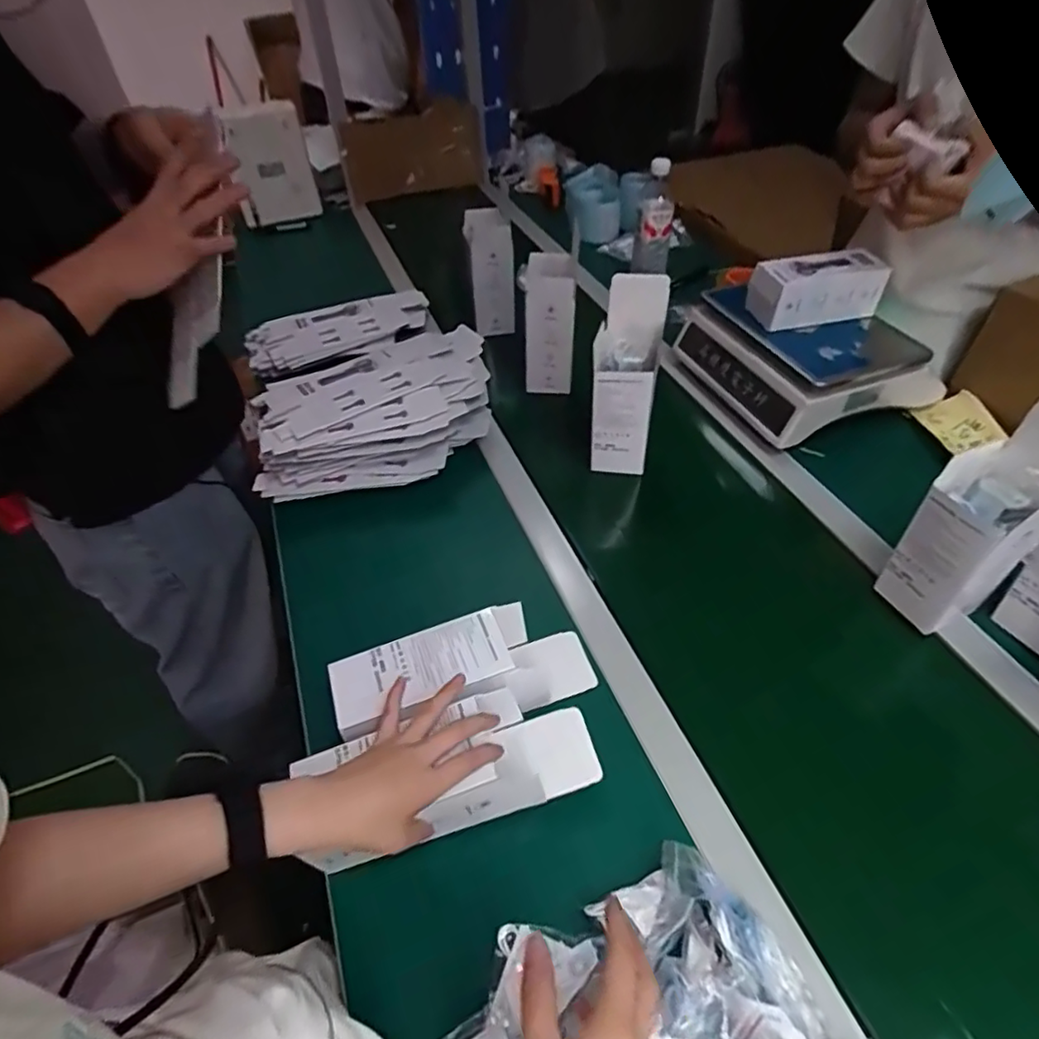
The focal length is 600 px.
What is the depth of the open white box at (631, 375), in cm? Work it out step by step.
Edge pixels: (638, 273), (609, 473)
Physical span ≈ 25.9 cm
Span in the image = √((638 - 609)² + (473 - 273)²) = 202 px
Depth = focal length × physical span / span in the image = 600 × 25.9 / 202 = 76.9 cm
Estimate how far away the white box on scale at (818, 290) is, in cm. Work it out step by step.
Edge pixels: (745, 298), (889, 277)
Physical span ≈ 20.2 cm
Span in the image = √((889 - 745)² + (298 - 277)²) = 146 px
Depth = focal length × physical span / span in the image = 600 × 20.2 / 146 = 83.0 cm
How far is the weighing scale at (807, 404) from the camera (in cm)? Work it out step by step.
Edge pixels: (677, 360), (942, 382)
Physical span ≈ 39.9 cm
Span in the image = √((942 - 677)² + (382 - 360)²) = 266 px
Depth = focal length × physical span / span in the image = 600 × 39.9 / 266 = 90.0 cm
